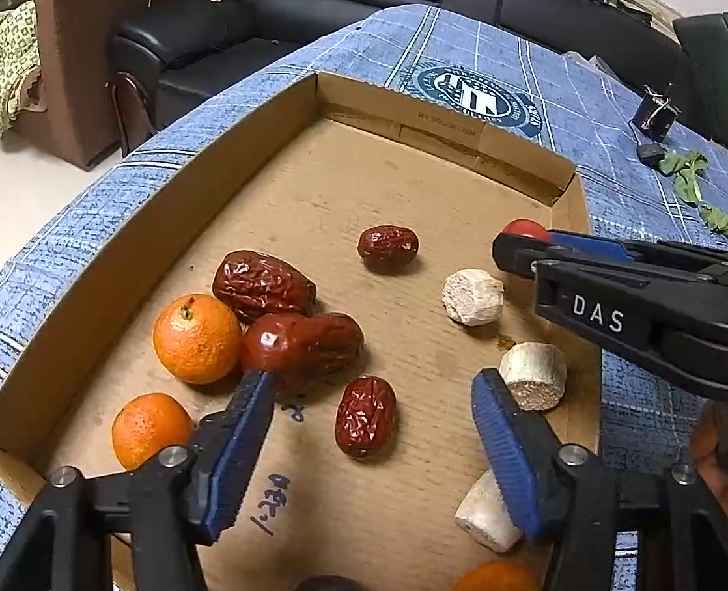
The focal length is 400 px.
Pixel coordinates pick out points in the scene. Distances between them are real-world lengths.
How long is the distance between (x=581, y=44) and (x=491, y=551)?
139.2cm

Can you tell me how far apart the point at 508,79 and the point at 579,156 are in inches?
6.31

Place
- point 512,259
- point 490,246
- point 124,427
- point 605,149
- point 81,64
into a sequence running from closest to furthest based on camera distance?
point 124,427 → point 512,259 → point 490,246 → point 605,149 → point 81,64

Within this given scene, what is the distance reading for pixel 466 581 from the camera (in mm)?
108

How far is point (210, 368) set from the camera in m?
0.136

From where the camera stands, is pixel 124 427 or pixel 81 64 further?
pixel 81 64

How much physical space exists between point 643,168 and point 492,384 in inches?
15.86

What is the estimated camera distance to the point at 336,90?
0.860 ft

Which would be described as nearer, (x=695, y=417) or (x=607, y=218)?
(x=695, y=417)

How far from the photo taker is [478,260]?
22.0cm

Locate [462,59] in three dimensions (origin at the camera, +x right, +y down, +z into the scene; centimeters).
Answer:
(12.2, -29.4, 42.8)

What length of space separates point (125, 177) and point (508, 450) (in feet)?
0.794

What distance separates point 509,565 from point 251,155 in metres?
0.239

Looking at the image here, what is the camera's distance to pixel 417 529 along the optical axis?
0.132 meters

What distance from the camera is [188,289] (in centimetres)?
17.5

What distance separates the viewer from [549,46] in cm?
100.5

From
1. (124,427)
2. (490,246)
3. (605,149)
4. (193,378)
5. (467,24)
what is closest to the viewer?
(124,427)

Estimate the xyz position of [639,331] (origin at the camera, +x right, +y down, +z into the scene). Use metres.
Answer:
(0.070, 0.010, 0.084)

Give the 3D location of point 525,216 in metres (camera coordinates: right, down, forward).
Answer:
(0.110, -0.053, 0.255)

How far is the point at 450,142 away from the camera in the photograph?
10.44 inches

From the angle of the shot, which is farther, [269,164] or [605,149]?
[605,149]

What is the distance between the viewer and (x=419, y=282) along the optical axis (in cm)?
20.2
